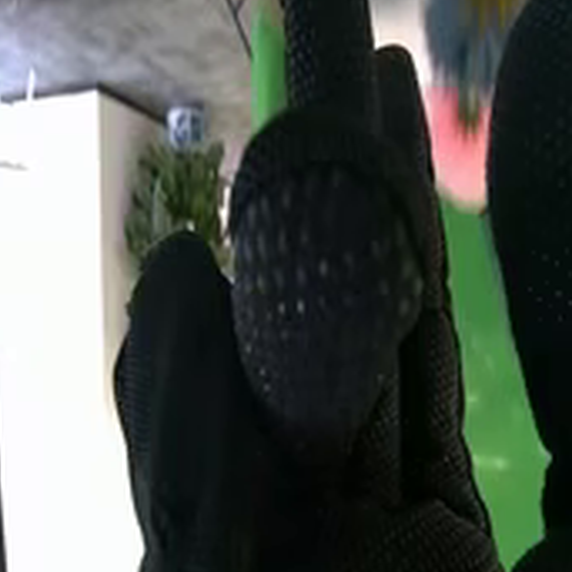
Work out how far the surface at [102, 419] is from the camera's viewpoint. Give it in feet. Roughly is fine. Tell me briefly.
Looks like 9 ft.

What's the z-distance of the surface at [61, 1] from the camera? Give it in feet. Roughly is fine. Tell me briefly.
About 6 ft from the camera.

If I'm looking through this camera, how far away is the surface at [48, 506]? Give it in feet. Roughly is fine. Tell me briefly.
Somewhere near 9 ft.

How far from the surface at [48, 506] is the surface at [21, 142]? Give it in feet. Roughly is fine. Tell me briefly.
approx 5 ft

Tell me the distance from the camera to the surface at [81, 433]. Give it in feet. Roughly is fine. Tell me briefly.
It's roughly 9 ft from the lens.

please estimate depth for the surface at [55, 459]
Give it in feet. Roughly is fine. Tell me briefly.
Its depth is about 9 ft.

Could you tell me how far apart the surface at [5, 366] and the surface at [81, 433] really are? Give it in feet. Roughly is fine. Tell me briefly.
Somewhere around 2 ft.

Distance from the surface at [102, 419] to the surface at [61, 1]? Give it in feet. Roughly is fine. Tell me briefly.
About 5 ft.

